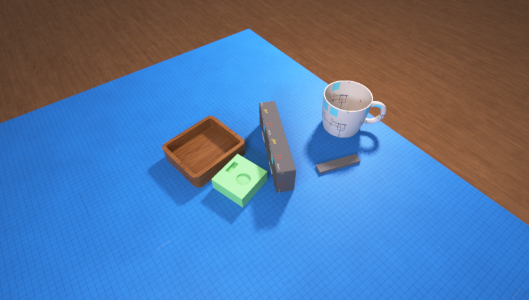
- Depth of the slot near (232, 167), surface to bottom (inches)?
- 0.3 inches
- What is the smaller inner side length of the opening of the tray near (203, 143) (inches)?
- 3.4 inches
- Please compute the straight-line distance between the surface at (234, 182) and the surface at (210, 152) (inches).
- 3.8 inches
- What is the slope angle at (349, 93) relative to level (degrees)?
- 86 deg
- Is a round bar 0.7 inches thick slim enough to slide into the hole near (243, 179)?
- yes
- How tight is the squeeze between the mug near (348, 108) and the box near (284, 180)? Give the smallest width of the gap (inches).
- 3.3 inches
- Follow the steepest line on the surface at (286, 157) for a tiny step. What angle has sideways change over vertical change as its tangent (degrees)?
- 90 deg
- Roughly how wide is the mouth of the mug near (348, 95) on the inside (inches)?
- 3.3 inches
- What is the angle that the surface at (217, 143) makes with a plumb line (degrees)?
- 90 deg
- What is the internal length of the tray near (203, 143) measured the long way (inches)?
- 4.0 inches
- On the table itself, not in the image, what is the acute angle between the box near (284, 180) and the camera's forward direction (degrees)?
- 9 deg
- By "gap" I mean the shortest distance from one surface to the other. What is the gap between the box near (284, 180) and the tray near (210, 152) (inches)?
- 1.5 inches
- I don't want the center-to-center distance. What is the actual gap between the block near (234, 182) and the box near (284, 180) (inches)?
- 0.4 inches
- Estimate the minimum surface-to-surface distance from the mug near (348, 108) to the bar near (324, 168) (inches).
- 1.7 inches
